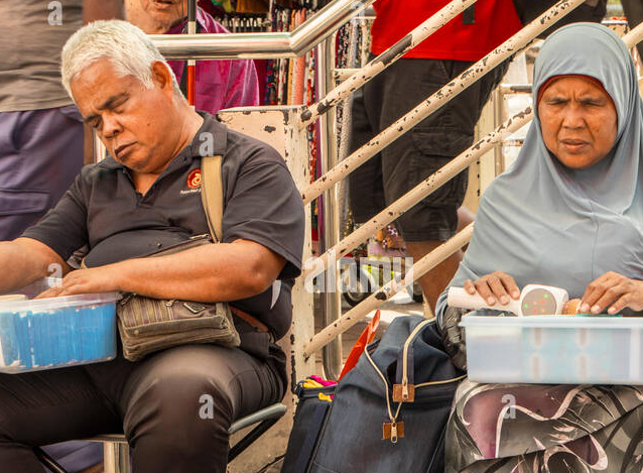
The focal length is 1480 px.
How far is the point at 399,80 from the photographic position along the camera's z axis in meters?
4.32

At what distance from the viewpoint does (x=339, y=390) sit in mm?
3391

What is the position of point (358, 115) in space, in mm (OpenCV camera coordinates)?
(115, -375, 4626)

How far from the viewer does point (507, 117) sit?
7237mm

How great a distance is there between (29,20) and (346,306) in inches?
158

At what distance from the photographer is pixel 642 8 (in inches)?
183

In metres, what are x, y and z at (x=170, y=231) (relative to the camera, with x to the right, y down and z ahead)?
(-0.35, -0.01, 3.50)

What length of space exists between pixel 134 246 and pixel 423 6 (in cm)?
127

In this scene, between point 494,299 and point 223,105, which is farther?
point 223,105

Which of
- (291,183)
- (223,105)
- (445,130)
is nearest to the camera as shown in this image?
(291,183)

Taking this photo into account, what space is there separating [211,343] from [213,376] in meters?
0.15

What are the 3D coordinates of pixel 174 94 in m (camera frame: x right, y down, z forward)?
(-0.35, -0.34, 3.55)

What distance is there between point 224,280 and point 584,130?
858 mm

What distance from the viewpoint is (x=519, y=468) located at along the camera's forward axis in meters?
3.06

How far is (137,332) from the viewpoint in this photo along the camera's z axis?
10.7 ft

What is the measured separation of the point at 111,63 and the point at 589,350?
1.28 m

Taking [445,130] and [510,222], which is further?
[445,130]

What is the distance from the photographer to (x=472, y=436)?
3.10 metres

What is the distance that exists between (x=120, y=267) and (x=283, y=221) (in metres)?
0.39

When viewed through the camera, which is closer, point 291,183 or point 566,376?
point 566,376

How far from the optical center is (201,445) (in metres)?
3.16

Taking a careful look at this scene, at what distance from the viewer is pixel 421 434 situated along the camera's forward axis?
332 centimetres

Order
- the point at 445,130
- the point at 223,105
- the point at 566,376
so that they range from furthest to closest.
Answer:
the point at 223,105 > the point at 445,130 > the point at 566,376
